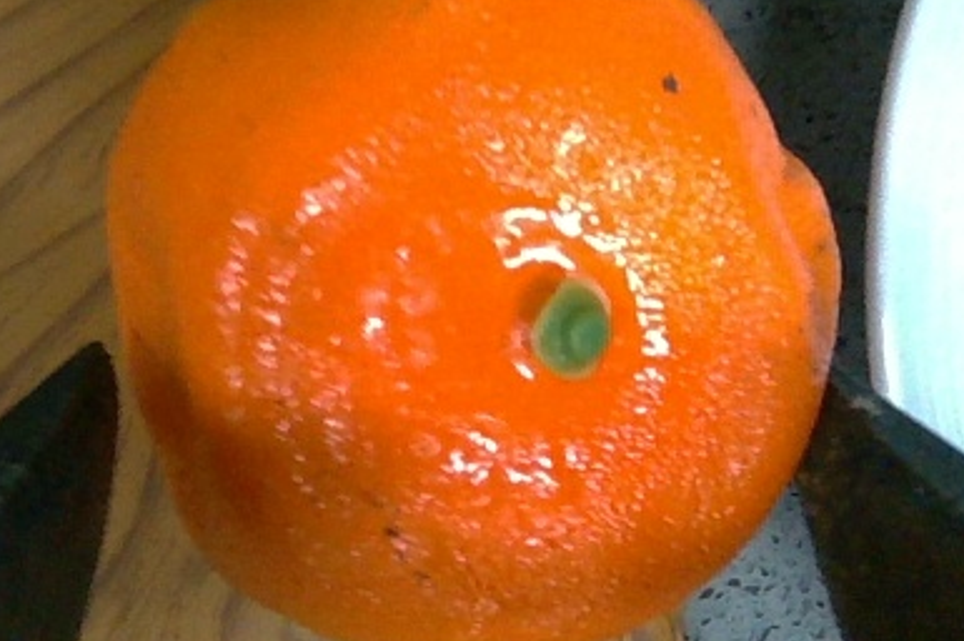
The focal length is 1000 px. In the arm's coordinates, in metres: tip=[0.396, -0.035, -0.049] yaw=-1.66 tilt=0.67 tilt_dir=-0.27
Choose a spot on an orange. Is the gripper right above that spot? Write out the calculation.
Orange: pixel (464, 276)
Spot straight below the gripper: (450, 383)
Gap right in the image ≈ -0.005 m
Gap up in the image ≈ 0.010 m
Image right, in the arm's axes = (cos(yaw), sin(yaw)) = (cos(-1.66), sin(-1.66)) = (-0.089, -0.996)
Image up, in the arm's axes = (-sin(yaw), cos(yaw)) = (0.996, -0.089)
Move = gap right * image right + gap up * image up = -0.005 * (-0.089, -0.996) + 0.010 * (0.996, -0.089) = (0.010, 0.004) m
Goal = tip + move = (0.396, -0.035) + (0.010, 0.004) = (0.406, -0.031) m
Length of the move = sqrt(0.010^2 + 0.004^2) = 0.011 m
Lined up (within 0.02 m)? 0.011 < 0.02, so yes
